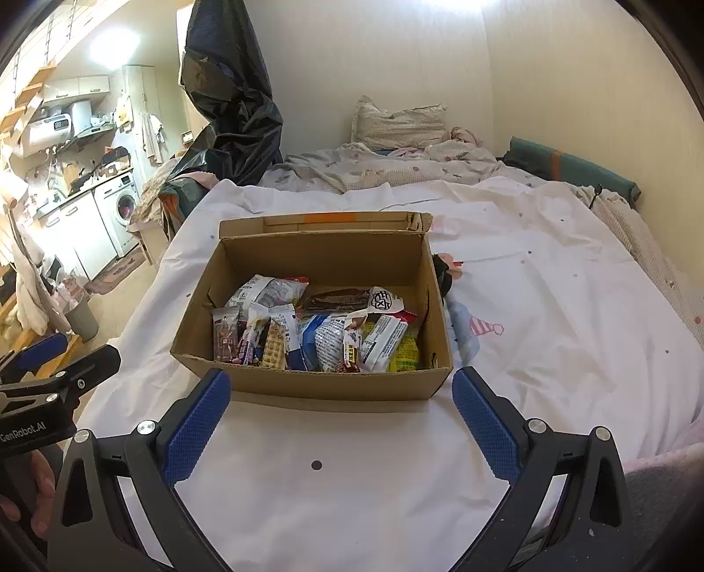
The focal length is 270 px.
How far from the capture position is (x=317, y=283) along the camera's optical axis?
0.40 metres

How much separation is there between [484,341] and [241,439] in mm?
316

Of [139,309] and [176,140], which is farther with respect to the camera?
[176,140]

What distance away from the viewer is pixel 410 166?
0.88 meters

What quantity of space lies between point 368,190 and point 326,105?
917 millimetres

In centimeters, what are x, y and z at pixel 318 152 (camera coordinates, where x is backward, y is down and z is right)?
(-132.0, -75.6, -12.0)

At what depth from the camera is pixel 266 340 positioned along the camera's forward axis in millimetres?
292

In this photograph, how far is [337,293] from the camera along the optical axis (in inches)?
14.14

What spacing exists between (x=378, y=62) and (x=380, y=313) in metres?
1.66

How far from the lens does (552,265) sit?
426 millimetres

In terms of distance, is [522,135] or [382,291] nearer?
[382,291]

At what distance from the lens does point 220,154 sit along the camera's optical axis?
70.7 centimetres

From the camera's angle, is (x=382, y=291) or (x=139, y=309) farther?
(x=139, y=309)

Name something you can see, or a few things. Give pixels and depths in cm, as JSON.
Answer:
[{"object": "open cardboard box", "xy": [317, 385], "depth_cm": 24.5}]

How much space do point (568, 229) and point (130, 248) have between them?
10.712 ft

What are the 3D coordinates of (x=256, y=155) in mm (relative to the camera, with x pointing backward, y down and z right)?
(-771, -446, -274)

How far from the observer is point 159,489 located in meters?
0.04

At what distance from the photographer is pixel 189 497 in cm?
18.3
